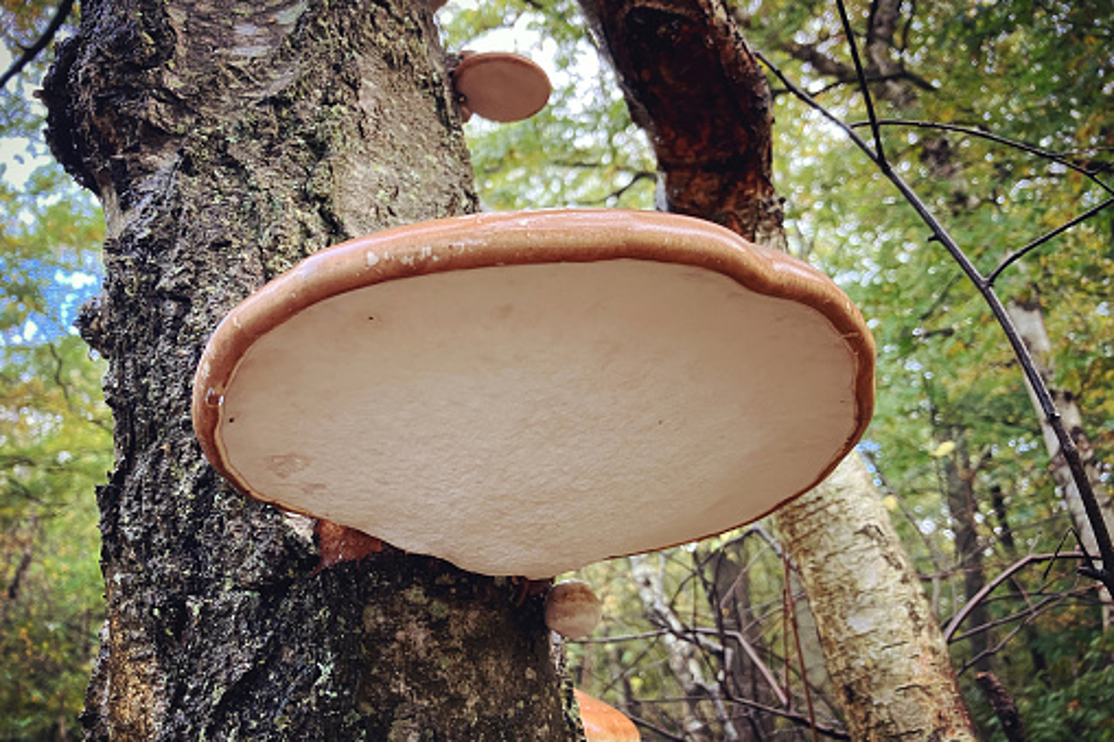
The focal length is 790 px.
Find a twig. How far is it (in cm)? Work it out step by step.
Location: (992, 138)
Edges: (852, 123), (1112, 189)
Size in pixels = sqrt((1112 - 852)**2 + (189 - 123)**2) = 268 px
Actual size ~ 18.0 cm
Distance = focal length * actual size / size in pixels = 790 * 18.0 / 268 = 53.1 cm
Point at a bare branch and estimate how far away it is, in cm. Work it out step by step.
Location: (996, 583)
Edges: (944, 629), (1077, 552)
Size in pixels = sqrt((1077 - 944)**2 + (629 - 552)**2) = 154 px
Actual size ~ 15.0 cm
Distance = focal length * actual size / size in pixels = 790 * 15.0 / 154 = 76.9 cm
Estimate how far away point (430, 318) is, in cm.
31.2
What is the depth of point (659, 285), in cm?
31.2
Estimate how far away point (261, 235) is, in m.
0.466
